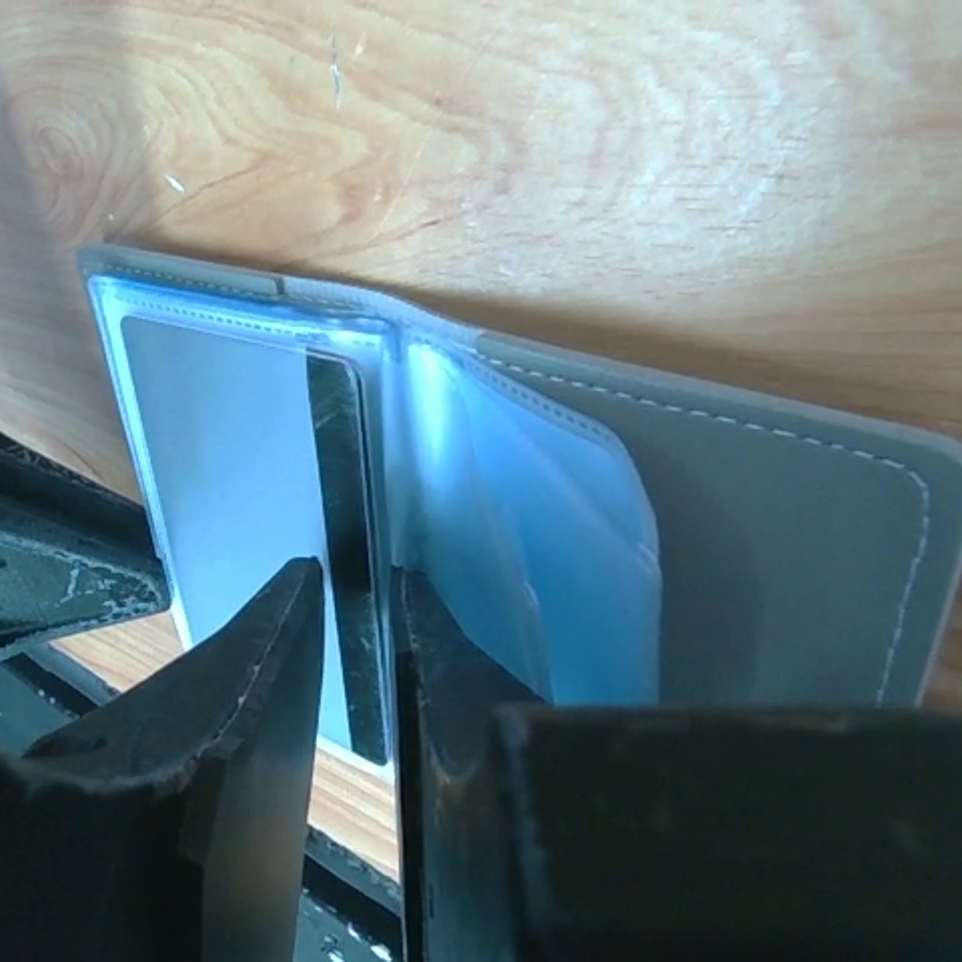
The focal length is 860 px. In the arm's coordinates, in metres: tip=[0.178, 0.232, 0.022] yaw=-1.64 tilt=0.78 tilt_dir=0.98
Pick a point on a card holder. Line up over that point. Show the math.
Card holder: pixel (682, 536)
Where the gripper would land: (355, 579)
Offset right in the image ≈ 0.052 m
Offset up in the image ≈ 0.027 m
Image right, in the arm's axes = (cos(yaw), sin(yaw)) = (cos(-1.64), sin(-1.64)) = (-0.069, -0.998)
Image up, in the arm's axes = (-sin(yaw), cos(yaw)) = (0.998, -0.069)
Move = offset right × image right + offset up × image up = 0.052 × (-0.069, -0.998) + 0.027 × (0.998, -0.069) = (0.023, -0.054) m
Goal = tip + move = (0.178, 0.232) + (0.023, -0.054) = (0.201, 0.178) m
Length of the move = √(0.023² + (-0.054)²) = 0.059 m
Lined up to begin with (within 0.02 m)? 0.059 ≥ 0.02, so no
